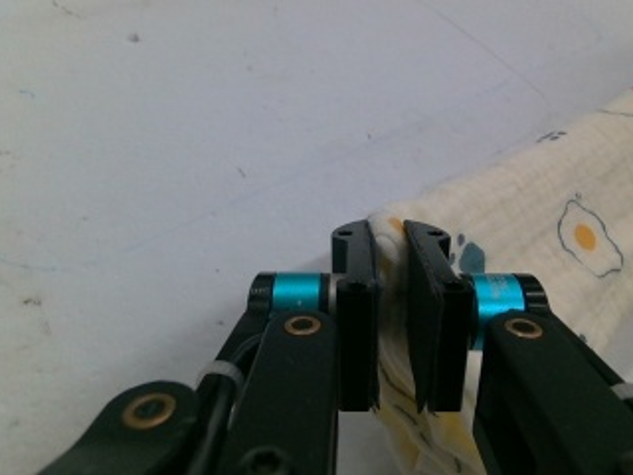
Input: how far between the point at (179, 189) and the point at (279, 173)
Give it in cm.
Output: 4.1
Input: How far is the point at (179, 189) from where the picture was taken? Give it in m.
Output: 0.172
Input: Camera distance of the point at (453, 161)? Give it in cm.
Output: 20.6
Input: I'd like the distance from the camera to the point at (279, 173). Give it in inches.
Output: 7.3
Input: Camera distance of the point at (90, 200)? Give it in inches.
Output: 6.4
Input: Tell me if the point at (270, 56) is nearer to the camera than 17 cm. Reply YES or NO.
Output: NO
